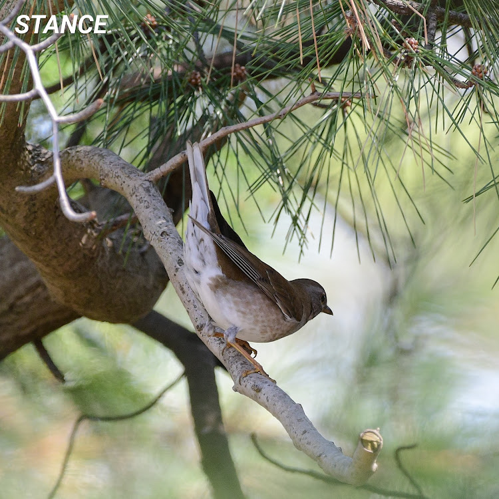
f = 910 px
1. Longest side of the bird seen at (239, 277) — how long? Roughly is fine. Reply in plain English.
Based on the photo, the length of the bird seen at (239, 277) is estimated at 21 centimeters.
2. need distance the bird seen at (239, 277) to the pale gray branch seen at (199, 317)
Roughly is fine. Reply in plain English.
The segment joining the bird seen at (239, 277) and the pale gray branch seen at (199, 317) has a length of 6 centimeters.
